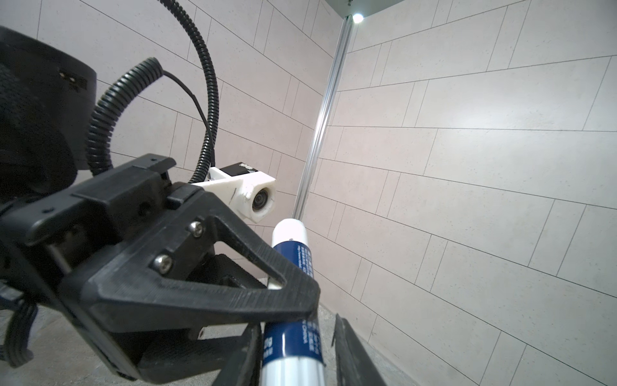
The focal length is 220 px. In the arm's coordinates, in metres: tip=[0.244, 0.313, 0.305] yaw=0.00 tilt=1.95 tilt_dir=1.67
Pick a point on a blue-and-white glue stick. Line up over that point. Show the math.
Blue-and-white glue stick: pixel (292, 366)
Going straight down, the gripper lands at: (294, 332)
Offset right in the picture ≈ -0.001 m
Offset up in the picture ≈ -0.017 m
Picture right, in the arm's axes = (cos(yaw), sin(yaw)) = (cos(0.00), sin(0.00)) = (1.000, 0.000)
Picture up, in the arm's axes = (-sin(yaw), cos(yaw)) = (0.000, 1.000)
Move = offset right × picture right + offset up × picture up = -0.001 × (1.000, 0.000) + (-0.017) × (0.000, 1.000) = (-0.001, -0.017) m
Goal = tip + move = (0.244, 0.313) + (-0.001, -0.017) = (0.243, 0.296) m
Distance to move = √((-0.001)² + (-0.017)²) = 0.017 m
Lined up before the move (within 0.02 m)? 0.017 < 0.02, so yes
